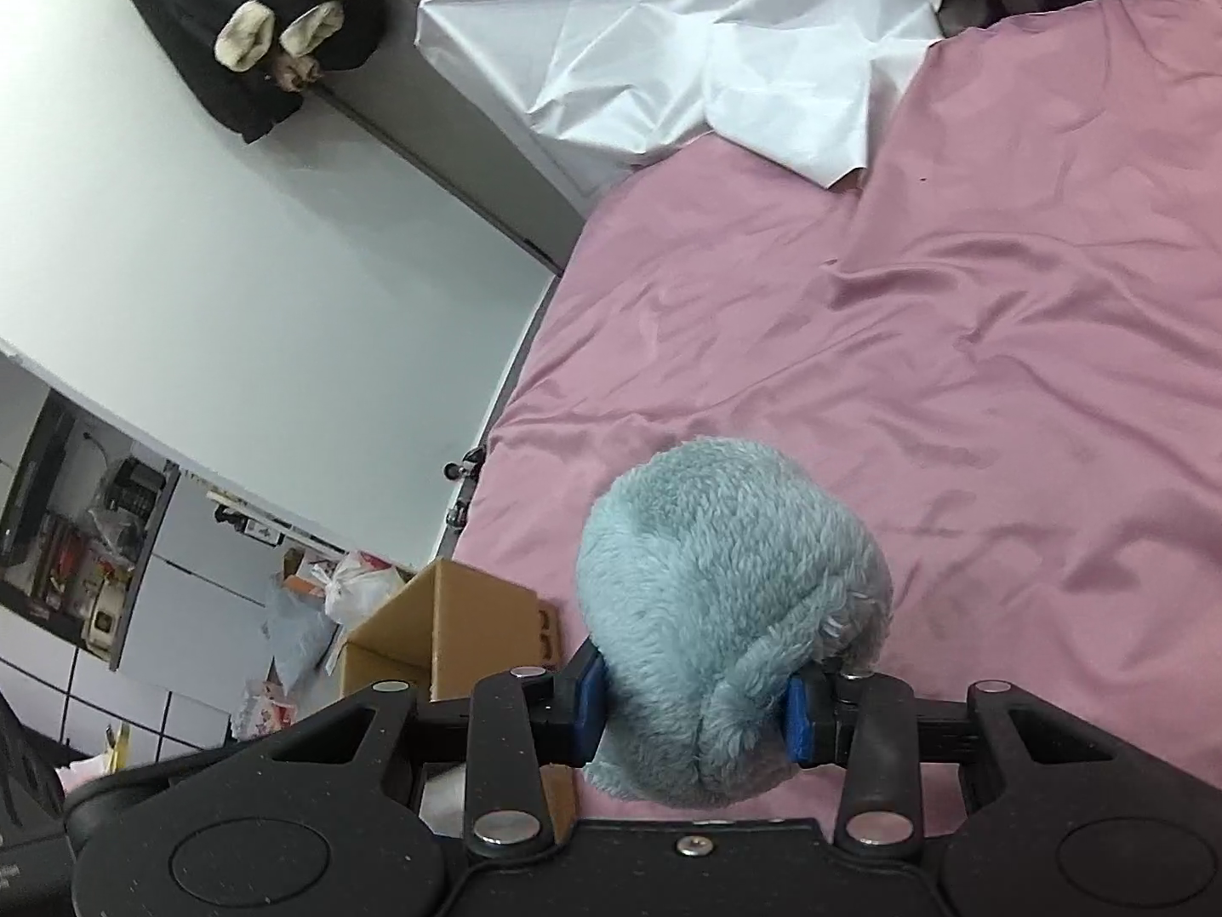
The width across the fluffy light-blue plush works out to 6 centimetres.
